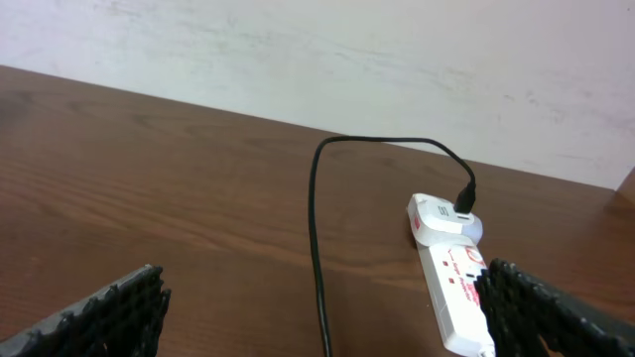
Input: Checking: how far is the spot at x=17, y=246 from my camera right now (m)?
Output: 0.288 m
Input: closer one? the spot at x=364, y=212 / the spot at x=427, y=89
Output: the spot at x=364, y=212
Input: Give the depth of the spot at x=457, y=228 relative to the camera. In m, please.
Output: 0.331 m
